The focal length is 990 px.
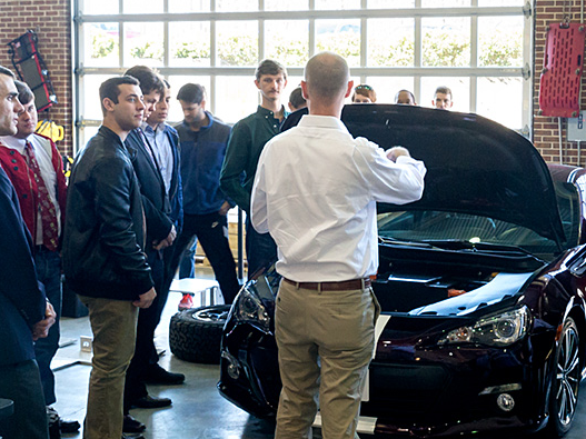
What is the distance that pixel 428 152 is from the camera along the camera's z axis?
5035mm

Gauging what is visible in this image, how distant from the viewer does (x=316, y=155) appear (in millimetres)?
3661

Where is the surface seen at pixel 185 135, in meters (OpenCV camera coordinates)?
(-0.73, -0.58, 6.83)

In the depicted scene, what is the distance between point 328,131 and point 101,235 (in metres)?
1.19

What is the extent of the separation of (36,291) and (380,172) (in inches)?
50.3

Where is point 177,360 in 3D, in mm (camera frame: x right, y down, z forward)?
(-779, 959, 6873)

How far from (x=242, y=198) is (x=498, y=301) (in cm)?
210

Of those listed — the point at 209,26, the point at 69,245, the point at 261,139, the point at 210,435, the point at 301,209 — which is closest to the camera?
the point at 301,209

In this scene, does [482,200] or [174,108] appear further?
[174,108]

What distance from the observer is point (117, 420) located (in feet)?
15.2

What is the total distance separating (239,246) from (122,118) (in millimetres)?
3148

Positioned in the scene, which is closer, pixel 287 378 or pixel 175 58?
pixel 287 378

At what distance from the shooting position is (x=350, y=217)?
3.67m

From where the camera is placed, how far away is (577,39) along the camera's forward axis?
33.1 ft

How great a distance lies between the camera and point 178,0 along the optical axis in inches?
493

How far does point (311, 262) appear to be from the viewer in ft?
12.1

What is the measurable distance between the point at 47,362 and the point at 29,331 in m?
1.59

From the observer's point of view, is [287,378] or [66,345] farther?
[66,345]

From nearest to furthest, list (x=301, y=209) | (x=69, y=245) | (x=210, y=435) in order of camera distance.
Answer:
(x=301, y=209) < (x=69, y=245) < (x=210, y=435)

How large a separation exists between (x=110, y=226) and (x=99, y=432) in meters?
1.00

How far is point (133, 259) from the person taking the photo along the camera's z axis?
4283 millimetres

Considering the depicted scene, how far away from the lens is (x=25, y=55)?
512 inches

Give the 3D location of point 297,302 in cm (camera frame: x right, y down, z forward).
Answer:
(2, 31, 371)
